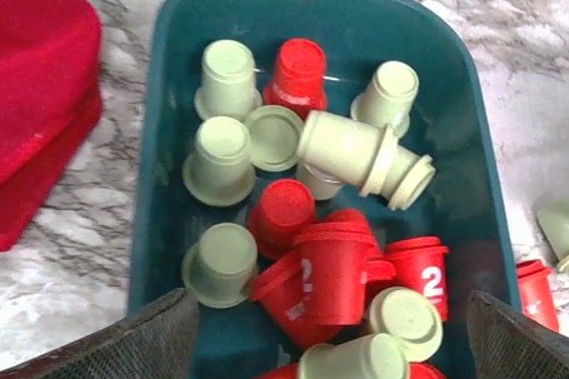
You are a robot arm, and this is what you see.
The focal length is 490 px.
Question: In this frame, does nudging the gripper right put more distance between it and the dark teal storage basket at (365, 28)? Return a boolean.
Answer: false

Question: hey, in this photo is the dark teal storage basket at (365, 28) on the left or right side of the red cloth at (18, 34)?
Answer: right

Question: fingertips past the dark teal storage basket at (365, 28) after moving the gripper 100 millimetres forward? Return a boolean.
Answer: false

